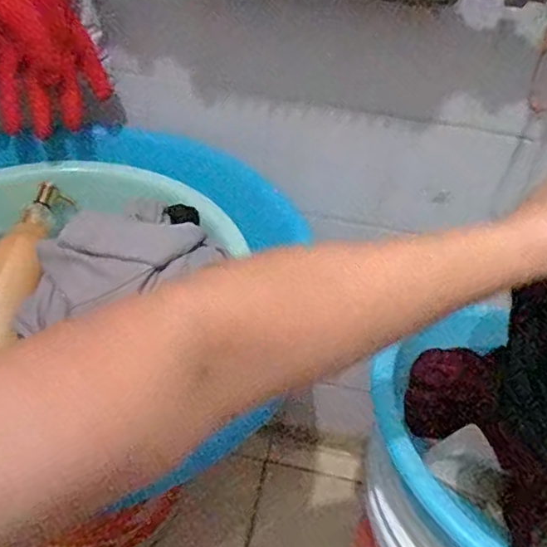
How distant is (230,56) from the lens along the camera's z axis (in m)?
0.639

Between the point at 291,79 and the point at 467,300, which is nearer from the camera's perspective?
the point at 467,300

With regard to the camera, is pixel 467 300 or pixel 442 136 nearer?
pixel 467 300

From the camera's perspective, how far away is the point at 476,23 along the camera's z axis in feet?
1.898

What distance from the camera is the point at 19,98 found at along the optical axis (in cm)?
65.9

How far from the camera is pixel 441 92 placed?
630 mm

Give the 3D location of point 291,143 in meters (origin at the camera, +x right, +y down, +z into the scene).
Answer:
(0.022, -0.154, 0.685)

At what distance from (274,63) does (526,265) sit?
386 mm

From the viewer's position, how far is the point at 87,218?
1.672 feet

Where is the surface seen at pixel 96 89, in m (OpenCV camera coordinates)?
(-0.198, -0.207, 0.646)

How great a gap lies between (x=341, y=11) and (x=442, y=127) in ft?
0.593

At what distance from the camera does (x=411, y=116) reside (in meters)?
0.649

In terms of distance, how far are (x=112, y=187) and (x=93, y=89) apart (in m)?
0.112

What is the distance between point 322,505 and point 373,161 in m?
0.600

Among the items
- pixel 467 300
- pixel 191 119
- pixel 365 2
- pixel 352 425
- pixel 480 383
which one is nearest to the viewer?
pixel 467 300

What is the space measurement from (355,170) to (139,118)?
0.264 meters

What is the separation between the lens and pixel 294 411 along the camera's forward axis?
1002 mm

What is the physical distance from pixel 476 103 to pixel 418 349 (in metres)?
0.281

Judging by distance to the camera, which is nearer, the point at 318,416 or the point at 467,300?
the point at 467,300

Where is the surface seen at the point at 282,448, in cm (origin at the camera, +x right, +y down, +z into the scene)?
(1.5, 29.1, 100.9)

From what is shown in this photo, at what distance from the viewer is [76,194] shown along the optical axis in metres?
0.675

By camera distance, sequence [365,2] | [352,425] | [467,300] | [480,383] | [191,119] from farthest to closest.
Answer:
[352,425] > [191,119] > [480,383] > [365,2] > [467,300]

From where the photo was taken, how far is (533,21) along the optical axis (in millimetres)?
577
